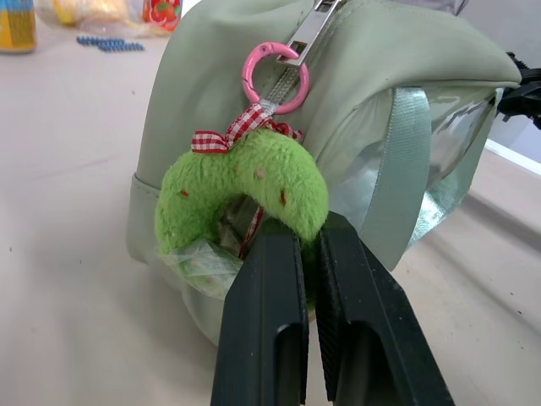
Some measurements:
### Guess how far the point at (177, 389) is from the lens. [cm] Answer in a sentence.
The point at (177, 389) appears at a camera distance of 14.3 centimeters.

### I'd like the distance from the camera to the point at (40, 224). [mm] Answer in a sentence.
Looking through the camera, the point at (40, 224) is about 197 millimeters away.

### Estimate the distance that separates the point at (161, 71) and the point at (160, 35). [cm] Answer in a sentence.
The point at (161, 71) and the point at (160, 35) sit about 51.7 centimeters from each other.

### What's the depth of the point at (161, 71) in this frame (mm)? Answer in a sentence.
Along the camera's viewing axis, the point at (161, 71) is 129 millimeters out.

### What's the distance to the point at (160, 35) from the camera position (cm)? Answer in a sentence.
The camera sees the point at (160, 35) at a depth of 56.4 centimeters.

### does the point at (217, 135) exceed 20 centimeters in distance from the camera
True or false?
false

